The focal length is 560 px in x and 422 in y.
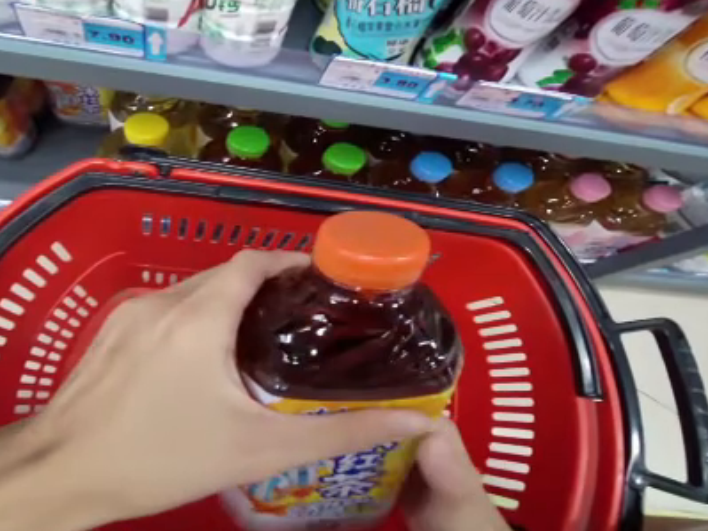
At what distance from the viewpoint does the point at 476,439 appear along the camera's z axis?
58.3cm

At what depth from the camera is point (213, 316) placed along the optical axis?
0.203 meters

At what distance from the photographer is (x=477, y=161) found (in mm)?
626

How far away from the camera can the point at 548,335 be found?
504mm

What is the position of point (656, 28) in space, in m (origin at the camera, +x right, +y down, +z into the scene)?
(0.167, -0.172, 0.297)

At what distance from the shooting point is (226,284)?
21.4 centimetres

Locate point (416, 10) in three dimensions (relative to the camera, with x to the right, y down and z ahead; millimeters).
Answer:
(34, -180, 278)

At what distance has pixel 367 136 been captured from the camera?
1.937ft

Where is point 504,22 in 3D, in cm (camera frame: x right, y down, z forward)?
(8.4, -17.8, 29.2)

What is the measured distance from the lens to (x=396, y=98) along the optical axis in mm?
353

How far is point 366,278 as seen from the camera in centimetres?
20.0

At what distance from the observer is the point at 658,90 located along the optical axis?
369 mm

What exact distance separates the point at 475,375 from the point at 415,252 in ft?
1.405
